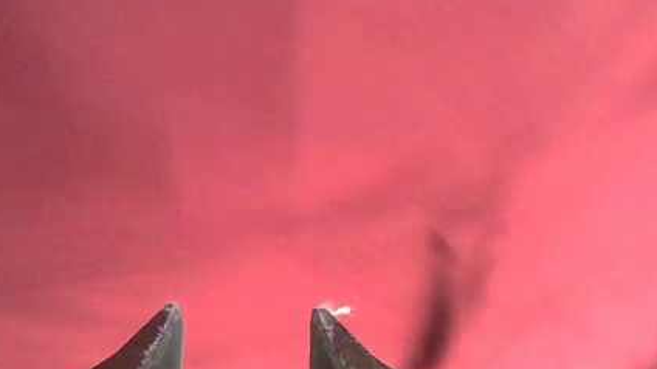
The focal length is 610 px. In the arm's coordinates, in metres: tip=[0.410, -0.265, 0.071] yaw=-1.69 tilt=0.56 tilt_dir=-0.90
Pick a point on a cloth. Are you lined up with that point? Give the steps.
Cloth: at (61, 101)
Going straight down, the gripper lands at: (176, 231)
Gap right in the picture ≈ -0.031 m
Gap up in the picture ≈ 0.045 m
Picture right, in the arm's axes = (cos(yaw), sin(yaw)) = (cos(-1.69), sin(-1.69)) = (-0.119, -0.993)
Picture up, in the arm's axes = (-sin(yaw), cos(yaw)) = (0.993, -0.119)
Move = gap right * picture right + gap up * picture up = -0.031 * (-0.119, -0.993) + 0.045 * (0.993, -0.119) = (0.048, 0.025) m
Target = tip + move = (0.410, -0.265) + (0.048, 0.025) = (0.458, -0.240) m
Length of the move = sqrt(0.048^2 + 0.025^2) = 0.054 m
Lined up (within 0.02 m)? 0.054 >= 0.02, so no
